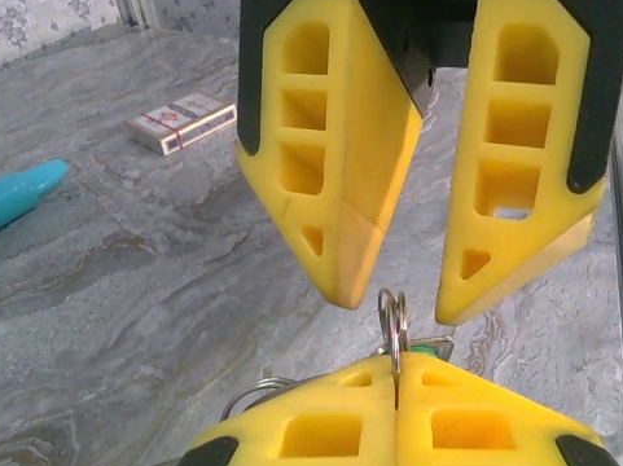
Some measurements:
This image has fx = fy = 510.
Q1. Once the photo is flipped top to bottom, which side of the frame holds the small box at (167,128), right or left?
A1. Left

Q2. If a pan meant to centre the small box at (167,128) went the wrong way, which edge of the view would the small box at (167,128) drift toward, left or right?
A2. Left

